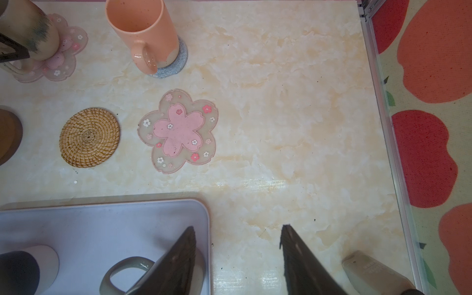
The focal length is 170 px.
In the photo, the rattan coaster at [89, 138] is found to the left of the gripper.
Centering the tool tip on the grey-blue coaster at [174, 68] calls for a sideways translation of 12.8 centimetres left.
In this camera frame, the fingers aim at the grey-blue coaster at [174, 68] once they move up.
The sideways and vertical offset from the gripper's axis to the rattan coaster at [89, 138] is 27.6 centimetres left and 4.8 centimetres down.
